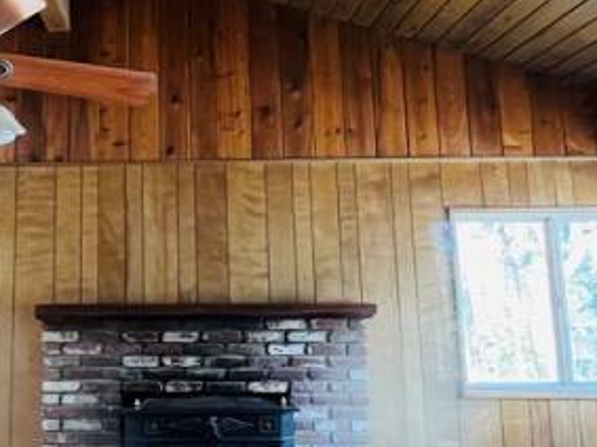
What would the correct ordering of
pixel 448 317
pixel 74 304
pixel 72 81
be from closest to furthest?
pixel 72 81 < pixel 74 304 < pixel 448 317

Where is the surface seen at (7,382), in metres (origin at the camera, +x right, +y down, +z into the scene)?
(-1.78, 0.97, 3.65)

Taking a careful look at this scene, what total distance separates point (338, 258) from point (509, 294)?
1.08 m

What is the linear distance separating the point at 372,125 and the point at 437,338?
1.35 meters

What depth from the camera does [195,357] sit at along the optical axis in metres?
3.71

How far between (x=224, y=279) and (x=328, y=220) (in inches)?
29.0

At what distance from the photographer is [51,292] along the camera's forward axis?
12.3 ft

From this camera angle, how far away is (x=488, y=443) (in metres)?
4.20

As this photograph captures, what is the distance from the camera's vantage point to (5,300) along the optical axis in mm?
3699

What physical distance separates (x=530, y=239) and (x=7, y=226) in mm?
3258

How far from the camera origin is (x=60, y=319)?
138 inches

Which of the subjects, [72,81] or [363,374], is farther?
[363,374]

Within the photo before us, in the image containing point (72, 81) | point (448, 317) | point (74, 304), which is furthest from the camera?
point (448, 317)

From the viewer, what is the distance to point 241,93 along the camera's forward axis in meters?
4.12

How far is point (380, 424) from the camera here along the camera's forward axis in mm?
4084

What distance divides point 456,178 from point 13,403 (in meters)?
3.05

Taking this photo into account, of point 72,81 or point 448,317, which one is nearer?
point 72,81

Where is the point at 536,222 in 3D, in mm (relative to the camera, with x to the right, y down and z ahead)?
(1385, -8, 4482)

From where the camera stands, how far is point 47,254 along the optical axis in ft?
12.4

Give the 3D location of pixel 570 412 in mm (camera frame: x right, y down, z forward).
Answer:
(1505, 1111, 4309)

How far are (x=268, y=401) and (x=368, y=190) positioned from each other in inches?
57.6

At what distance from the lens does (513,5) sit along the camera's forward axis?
3.72 metres
